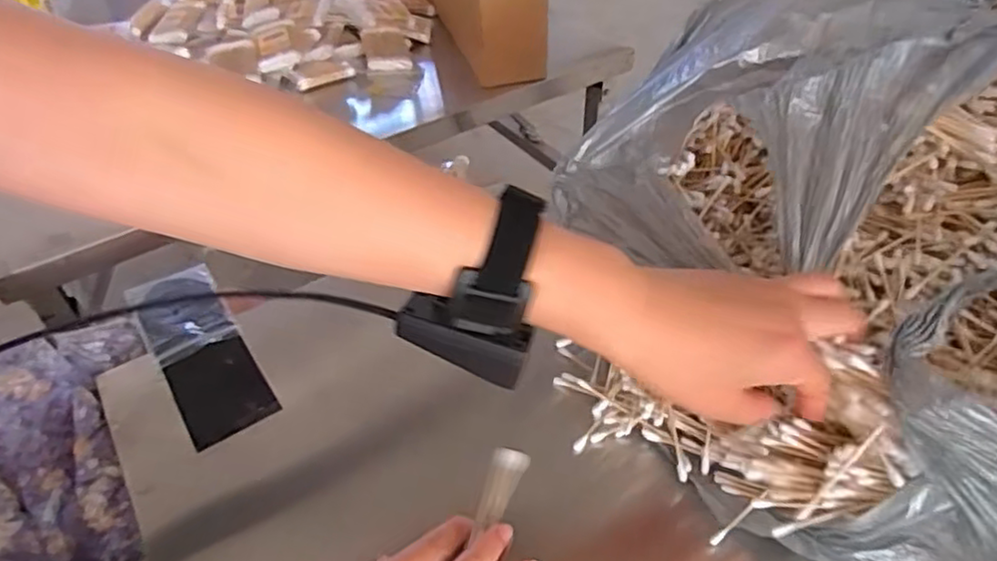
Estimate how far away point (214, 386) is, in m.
0.49
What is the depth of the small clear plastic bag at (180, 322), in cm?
54.3
